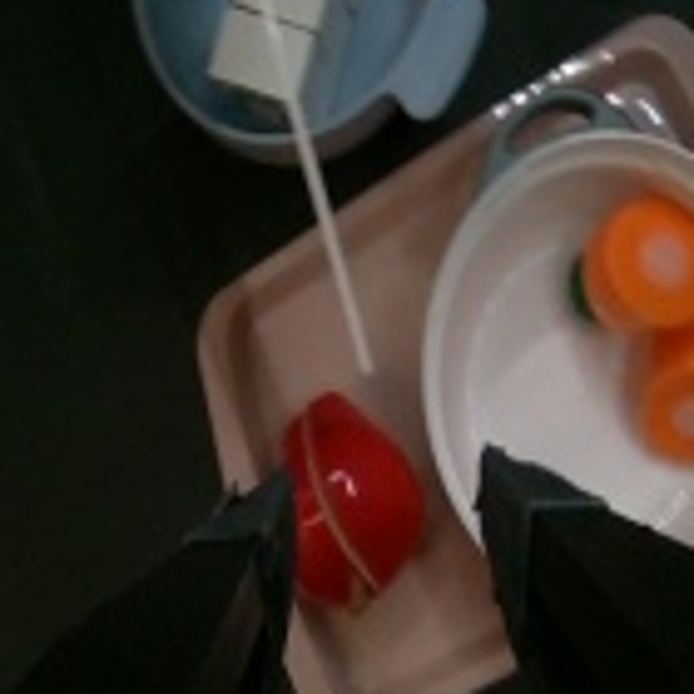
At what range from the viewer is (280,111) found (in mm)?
290

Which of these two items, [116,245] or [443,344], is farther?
[116,245]

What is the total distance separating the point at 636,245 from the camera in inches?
10.45

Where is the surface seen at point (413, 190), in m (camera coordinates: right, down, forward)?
(0.027, -0.046, 0.312)

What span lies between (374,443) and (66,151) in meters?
0.18

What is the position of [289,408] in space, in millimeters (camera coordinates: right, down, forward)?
(-23, 19, 319)

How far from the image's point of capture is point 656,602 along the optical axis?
0.09 metres

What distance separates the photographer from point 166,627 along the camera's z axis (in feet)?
0.29

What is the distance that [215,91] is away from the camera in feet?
1.00

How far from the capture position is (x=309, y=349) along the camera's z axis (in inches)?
12.60

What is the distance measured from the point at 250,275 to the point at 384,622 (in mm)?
118

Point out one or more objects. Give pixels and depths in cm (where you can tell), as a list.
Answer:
- pink tray (532, 146): 27.3 cm
- red pepper (354, 503): 27.2 cm
- cleaver (299, 131)

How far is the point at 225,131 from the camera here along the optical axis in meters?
0.29

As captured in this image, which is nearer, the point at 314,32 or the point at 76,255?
the point at 314,32

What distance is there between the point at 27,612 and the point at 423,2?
24.7 centimetres

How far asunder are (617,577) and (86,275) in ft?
0.95

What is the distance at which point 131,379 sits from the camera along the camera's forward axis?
330 millimetres

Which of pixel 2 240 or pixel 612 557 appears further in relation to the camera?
pixel 2 240
